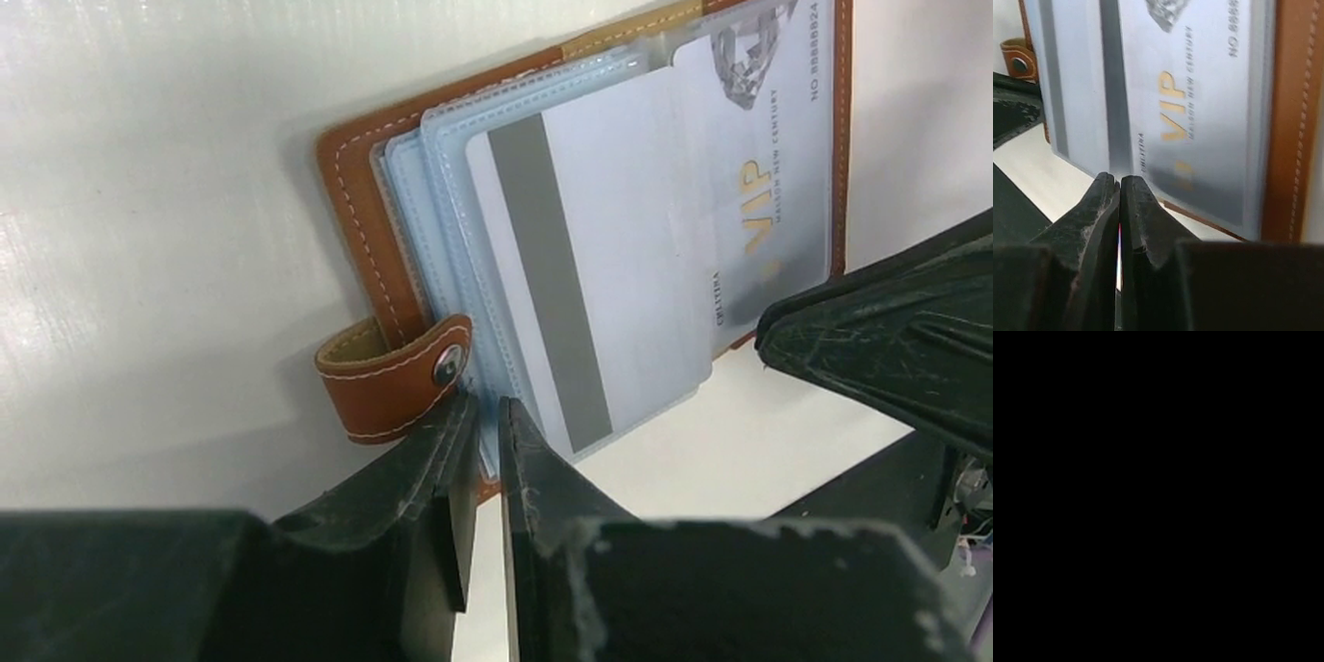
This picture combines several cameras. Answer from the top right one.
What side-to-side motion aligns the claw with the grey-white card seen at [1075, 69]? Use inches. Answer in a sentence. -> I need to move sideways to line up with the grey-white card seen at [1075, 69], and the move is 0.8 in left.
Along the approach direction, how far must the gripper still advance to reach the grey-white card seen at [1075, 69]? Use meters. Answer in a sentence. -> For the fingertips to be even with the grey-white card seen at [1075, 69], the arm must advance 0.050 m.
